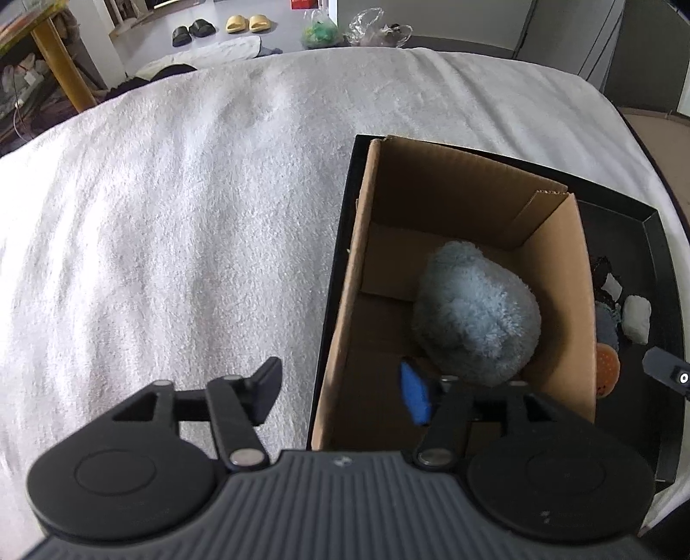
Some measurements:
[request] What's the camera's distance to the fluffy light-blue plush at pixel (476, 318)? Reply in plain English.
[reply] Around 15.3 cm.
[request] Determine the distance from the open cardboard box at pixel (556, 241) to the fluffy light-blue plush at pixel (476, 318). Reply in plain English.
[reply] The distance is about 9.7 cm.
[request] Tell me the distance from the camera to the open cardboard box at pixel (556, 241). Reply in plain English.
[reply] That's 18.3 cm.
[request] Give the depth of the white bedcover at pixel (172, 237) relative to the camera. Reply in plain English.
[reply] Roughly 26.9 cm.
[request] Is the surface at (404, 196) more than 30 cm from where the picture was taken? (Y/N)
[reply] N.
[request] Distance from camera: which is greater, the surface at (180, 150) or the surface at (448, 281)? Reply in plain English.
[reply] The surface at (180, 150) is the farther one.
